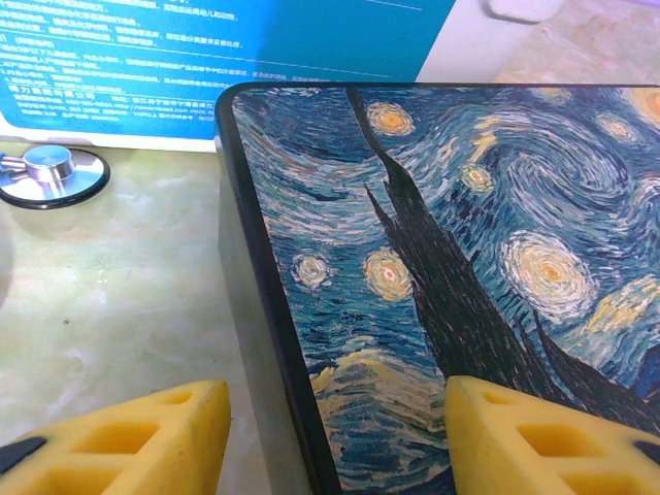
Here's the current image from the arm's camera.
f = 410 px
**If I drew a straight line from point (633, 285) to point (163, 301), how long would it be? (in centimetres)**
approx 17.7 centimetres

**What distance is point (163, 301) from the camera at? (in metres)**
It's roughly 0.177 metres from the lens.

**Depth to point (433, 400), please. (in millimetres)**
Estimated at 94 millimetres.

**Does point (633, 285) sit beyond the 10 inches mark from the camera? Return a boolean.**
false

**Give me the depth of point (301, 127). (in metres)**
Roughly 0.131 metres from the viewpoint.

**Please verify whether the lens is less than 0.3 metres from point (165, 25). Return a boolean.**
true

